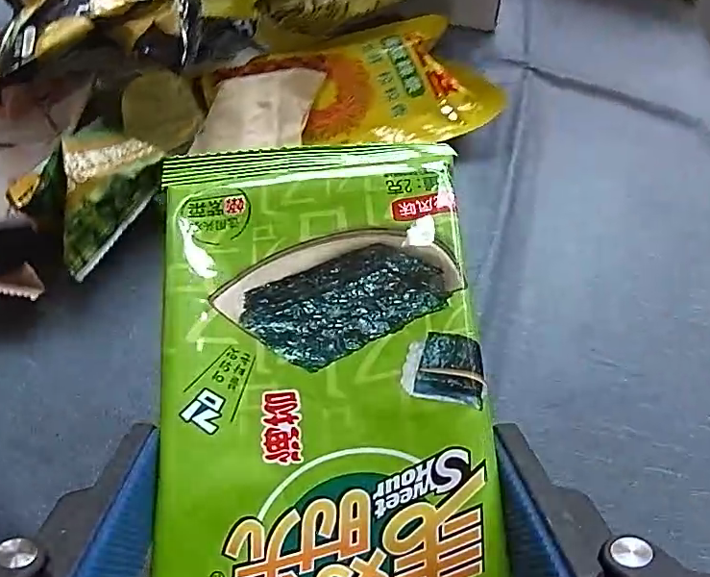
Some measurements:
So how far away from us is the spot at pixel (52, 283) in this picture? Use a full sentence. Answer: The z-distance from the camera to the spot at pixel (52, 283) is 0.217 m.
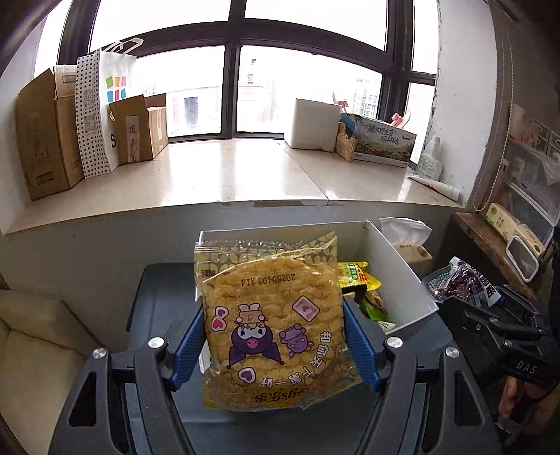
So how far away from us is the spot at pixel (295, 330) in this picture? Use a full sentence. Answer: The z-distance from the camera to the spot at pixel (295, 330) is 0.098 m.
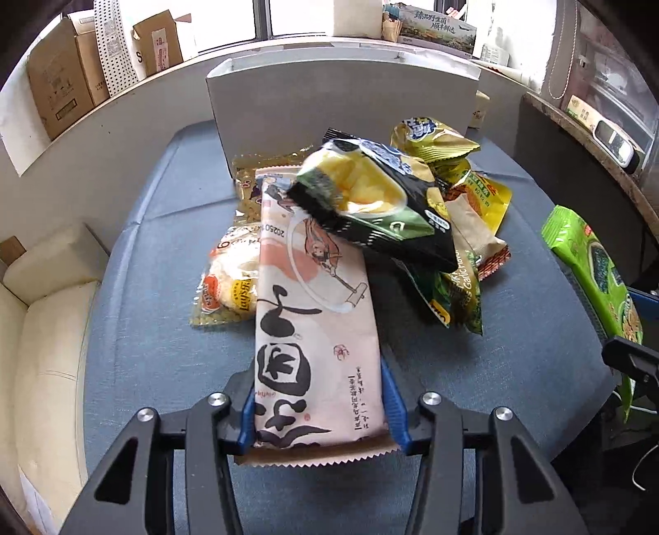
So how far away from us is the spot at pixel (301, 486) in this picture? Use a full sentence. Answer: The z-distance from the camera to the spot at pixel (301, 486) is 0.107 m.
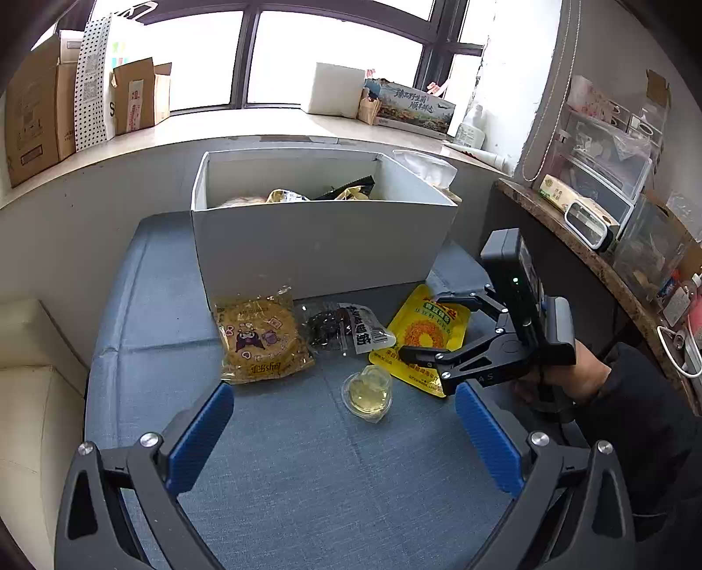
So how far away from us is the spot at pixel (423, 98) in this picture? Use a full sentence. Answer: The z-distance from the camera to the spot at pixel (423, 98) is 0.650 m.
